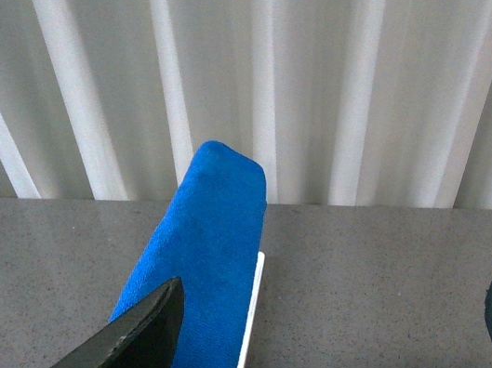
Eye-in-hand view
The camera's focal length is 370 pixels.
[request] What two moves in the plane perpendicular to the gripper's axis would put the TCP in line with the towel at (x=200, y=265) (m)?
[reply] Left 0.085 m / down 0.111 m.
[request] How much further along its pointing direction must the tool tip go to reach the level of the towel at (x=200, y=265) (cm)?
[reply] 15.7 cm.
